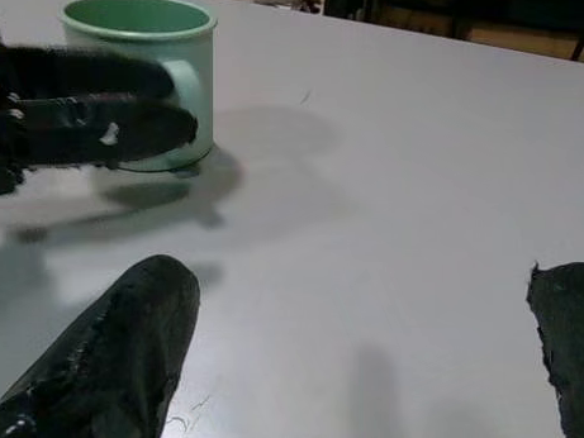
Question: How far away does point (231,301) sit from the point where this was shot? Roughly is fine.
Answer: 22 cm

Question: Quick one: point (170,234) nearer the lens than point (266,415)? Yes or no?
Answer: No

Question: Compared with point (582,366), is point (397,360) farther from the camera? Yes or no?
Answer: Yes

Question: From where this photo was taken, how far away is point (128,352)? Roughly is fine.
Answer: 7 cm

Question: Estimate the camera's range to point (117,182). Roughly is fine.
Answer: 30 cm

